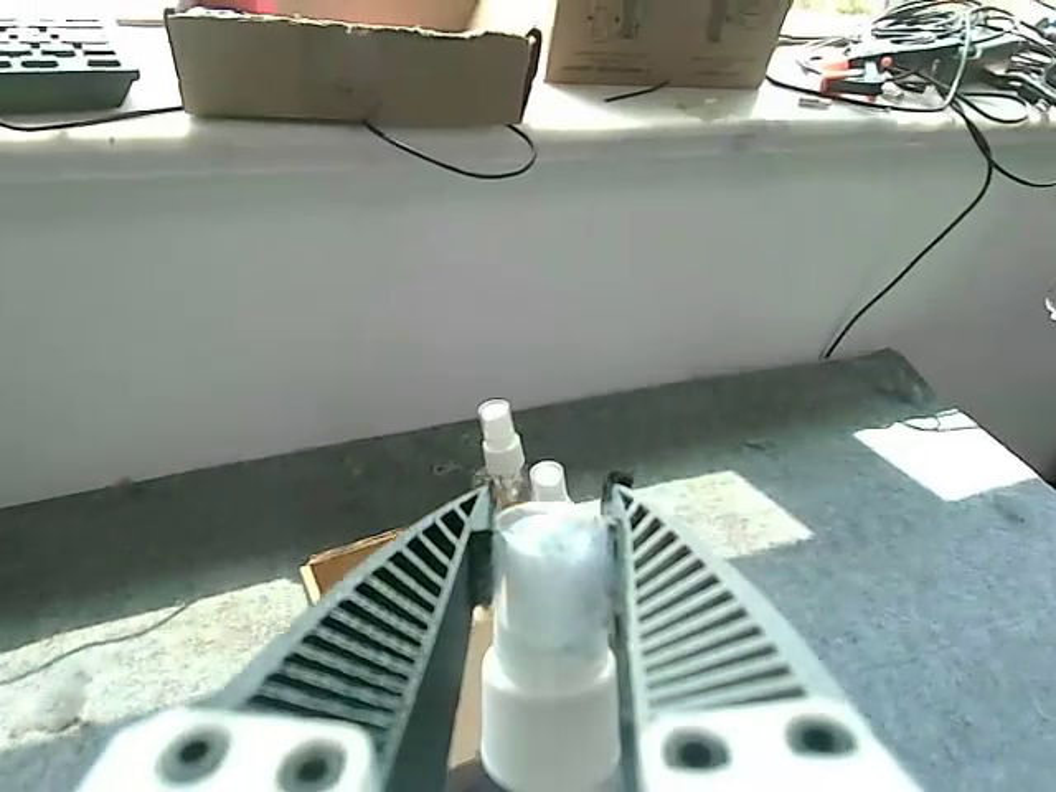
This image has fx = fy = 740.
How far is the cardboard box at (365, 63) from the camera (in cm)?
36.8
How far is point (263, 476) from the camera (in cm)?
56.0
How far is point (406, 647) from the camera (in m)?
0.10
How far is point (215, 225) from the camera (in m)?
0.45
